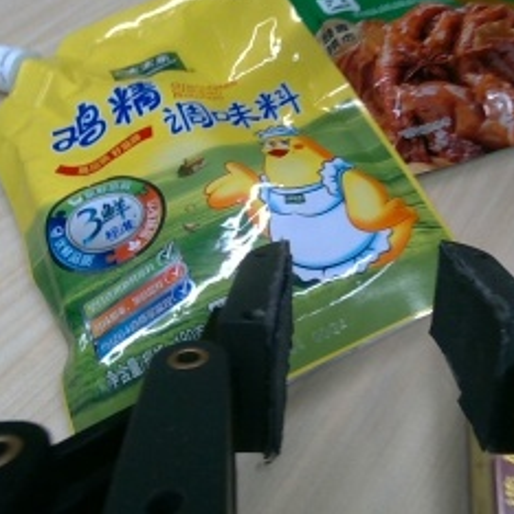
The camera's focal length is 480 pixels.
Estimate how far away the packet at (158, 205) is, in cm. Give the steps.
Real size: about 14.2 cm
Edges: (27, 246), (384, 136)
Size in pixels = sqrt((384 - 27)^2 + (246 - 136)^2) = 374 px
Depth = focal length * real size / size in pixels = 480 * 14.2 / 374 = 18.2 cm
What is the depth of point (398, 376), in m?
0.163
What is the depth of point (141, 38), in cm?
22.6
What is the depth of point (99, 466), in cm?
6.3
